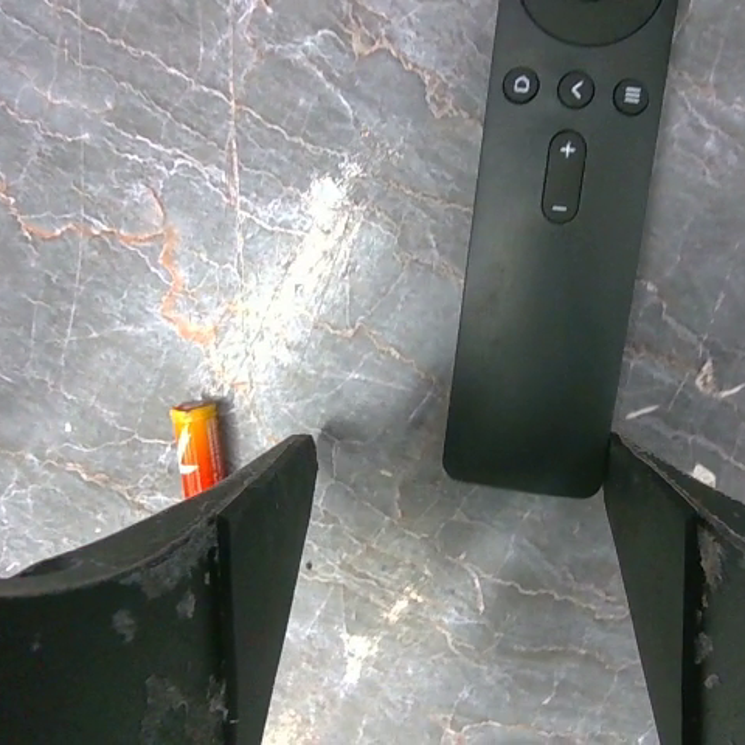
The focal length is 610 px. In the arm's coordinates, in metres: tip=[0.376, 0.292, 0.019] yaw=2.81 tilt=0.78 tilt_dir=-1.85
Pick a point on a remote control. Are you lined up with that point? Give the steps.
Remote control: at (579, 65)
Going straight down, the gripper lands at: (455, 447)
Offset right in the picture ≈ 0.028 m
Offset up in the picture ≈ 0.087 m
Picture right, in the arm's axes = (cos(yaw), sin(yaw)) = (cos(2.81), sin(2.81)) = (-0.946, 0.326)
Picture up, in the arm's axes = (-sin(yaw), cos(yaw)) = (-0.326, -0.946)
Move = offset right × picture right + offset up × picture up = 0.028 × (-0.946, 0.326) + 0.087 × (-0.326, -0.946) = (-0.055, -0.073) m
New position = tip + move = (0.376, 0.292) + (-0.055, -0.073) = (0.321, 0.219) m
Length of the move = √((-0.055)² + (-0.073)²) = 0.091 m
Lined up (within 0.02 m)? 0.091 ≥ 0.02, so no
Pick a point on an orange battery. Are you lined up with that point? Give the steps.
Orange battery: at (196, 418)
Going straight down, the gripper lands at: (455, 447)
Offset right in the picture ≈ -0.065 m
Offset up in the picture ≈ 0.007 m
Picture right, in the arm's axes = (cos(yaw), sin(yaw)) = (cos(2.81), sin(2.81)) = (-0.946, 0.326)
Picture up, in the arm's axes = (-sin(yaw), cos(yaw)) = (-0.326, -0.946)
Move = offset right × picture right + offset up × picture up = -0.065 × (-0.946, 0.326) + 0.007 × (-0.326, -0.946) = (0.059, -0.028) m
New position = tip + move = (0.376, 0.292) + (0.059, -0.028) = (0.435, 0.264) m
Length of the move = √(0.059² + (-0.028)²) = 0.065 m
Lined up (within 0.02 m)? 0.065 ≥ 0.02, so no
